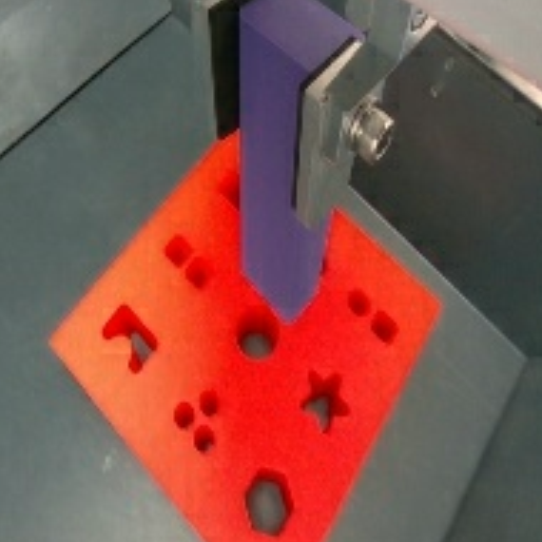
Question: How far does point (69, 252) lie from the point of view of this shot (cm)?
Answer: Roughly 42.7 cm from the viewpoint.

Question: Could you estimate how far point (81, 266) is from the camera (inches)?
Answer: About 16.6 in from the camera.

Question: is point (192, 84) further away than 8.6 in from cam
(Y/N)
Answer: Y

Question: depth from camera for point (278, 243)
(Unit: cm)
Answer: Close to 17.9 cm.

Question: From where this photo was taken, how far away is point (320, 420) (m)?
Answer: It's roughly 0.381 m from the lens.

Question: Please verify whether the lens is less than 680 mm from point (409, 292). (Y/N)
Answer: Y

